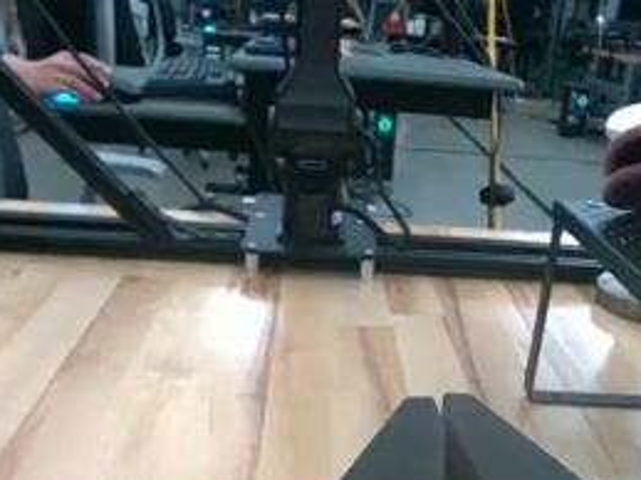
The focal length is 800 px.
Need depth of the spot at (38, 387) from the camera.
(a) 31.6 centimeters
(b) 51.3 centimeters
b

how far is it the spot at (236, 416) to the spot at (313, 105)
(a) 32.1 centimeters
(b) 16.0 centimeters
a

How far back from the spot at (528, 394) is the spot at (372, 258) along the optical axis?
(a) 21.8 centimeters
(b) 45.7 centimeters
a

